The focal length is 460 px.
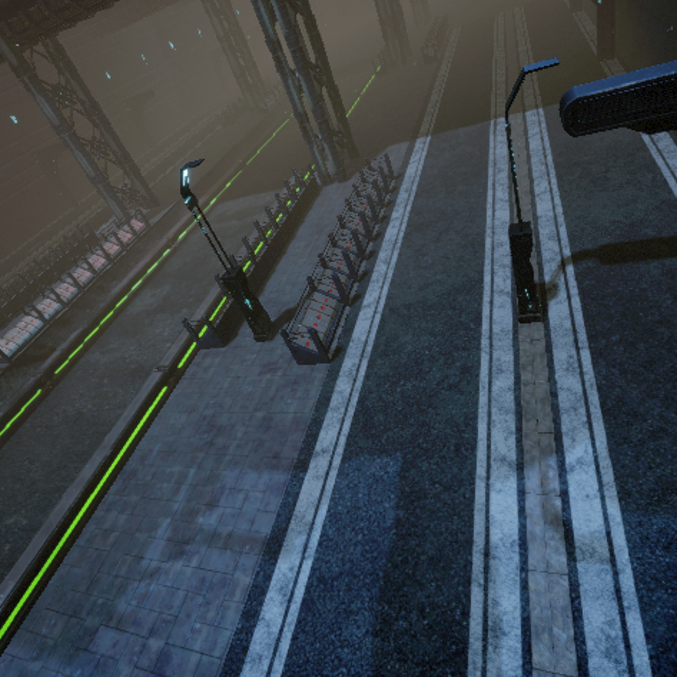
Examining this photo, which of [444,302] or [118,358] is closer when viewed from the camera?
[444,302]

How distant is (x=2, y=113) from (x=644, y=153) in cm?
4079

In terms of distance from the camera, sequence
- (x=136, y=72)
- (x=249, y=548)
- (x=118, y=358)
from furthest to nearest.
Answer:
(x=136, y=72) → (x=118, y=358) → (x=249, y=548)

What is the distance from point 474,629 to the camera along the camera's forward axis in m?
7.17

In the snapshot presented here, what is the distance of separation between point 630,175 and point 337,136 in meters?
12.5

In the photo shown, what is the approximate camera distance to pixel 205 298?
18299 millimetres

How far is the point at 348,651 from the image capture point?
24.6 feet

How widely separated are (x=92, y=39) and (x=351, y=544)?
4919 centimetres

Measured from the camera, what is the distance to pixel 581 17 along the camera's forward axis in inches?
1110

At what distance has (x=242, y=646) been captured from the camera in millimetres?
8092

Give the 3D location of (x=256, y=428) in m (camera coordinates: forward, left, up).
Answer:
(11.60, 2.04, -2.20)

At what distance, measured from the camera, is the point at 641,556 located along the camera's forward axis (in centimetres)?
711

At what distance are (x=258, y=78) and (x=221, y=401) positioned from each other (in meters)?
38.3

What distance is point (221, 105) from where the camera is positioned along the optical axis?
167 ft

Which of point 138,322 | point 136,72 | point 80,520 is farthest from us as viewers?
point 136,72

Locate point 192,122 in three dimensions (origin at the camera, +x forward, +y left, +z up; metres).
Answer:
(48.61, 16.19, 24.02)

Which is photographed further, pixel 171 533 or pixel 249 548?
pixel 171 533

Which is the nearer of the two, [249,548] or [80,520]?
[249,548]

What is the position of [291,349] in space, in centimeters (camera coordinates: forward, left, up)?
(1243, 129, -27)

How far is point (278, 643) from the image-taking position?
7.94 m

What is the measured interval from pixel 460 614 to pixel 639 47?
21.7m

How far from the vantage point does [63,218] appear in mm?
35372

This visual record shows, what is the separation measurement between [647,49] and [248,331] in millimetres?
18211
